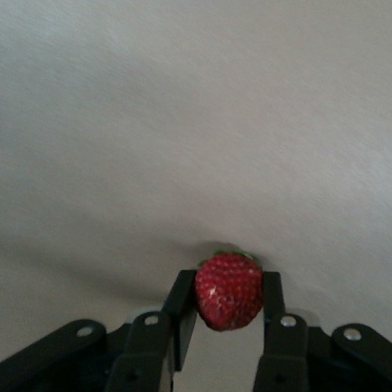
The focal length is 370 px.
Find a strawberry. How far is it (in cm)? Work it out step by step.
Pixel: (228, 290)
Edges: (228, 252), (228, 330)
Apparent size = 330 − 252 = 78 px
True size ≈ 3.0 cm
Distance from the camera = focal length × true size ÷ apparent size = 370 × 3.0 ÷ 78 = 14.2 cm
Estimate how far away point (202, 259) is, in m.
0.161
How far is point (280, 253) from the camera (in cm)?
16.4
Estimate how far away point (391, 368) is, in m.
0.096
